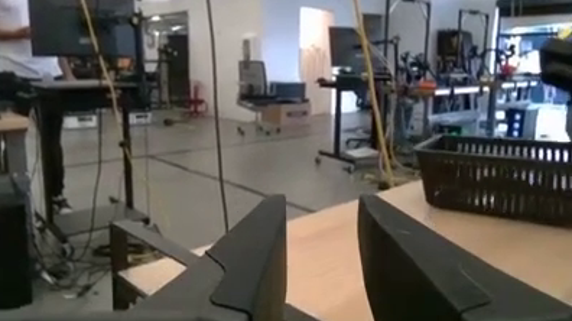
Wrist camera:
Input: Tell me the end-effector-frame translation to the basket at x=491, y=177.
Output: It's 17.2 centimeters to the right, 11.1 centimeters down and 27.0 centimeters forward in the gripper's frame.
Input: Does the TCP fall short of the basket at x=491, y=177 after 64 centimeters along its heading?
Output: No
